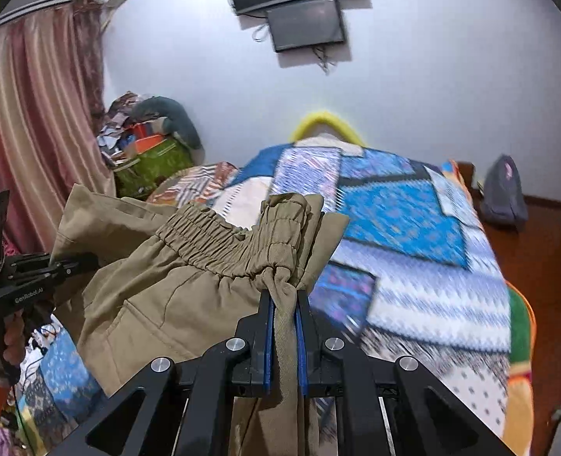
depth difference (the point at (244, 152) farther than the point at (356, 252)) (mm)	1285
the point at (360, 86) or the point at (277, 128) farther away	point at (277, 128)
the point at (392, 208) z-depth (mm)	422
the point at (297, 159) depth from viewpoint (mm)	646
the point at (315, 306) distance from lens (mm)	281
